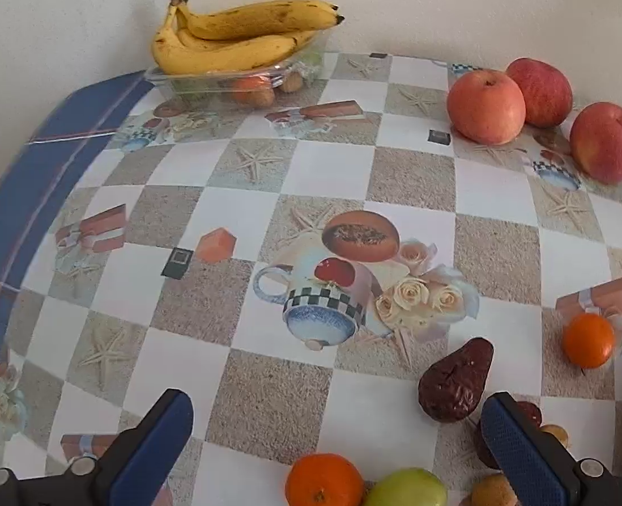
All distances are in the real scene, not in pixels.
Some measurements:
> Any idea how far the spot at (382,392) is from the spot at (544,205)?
About 19.1 cm.
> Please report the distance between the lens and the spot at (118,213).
Roughly 28.0 cm from the viewpoint.
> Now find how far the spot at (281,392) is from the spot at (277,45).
About 29.8 cm, straight-line.
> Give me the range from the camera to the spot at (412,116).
Close to 30.4 cm.
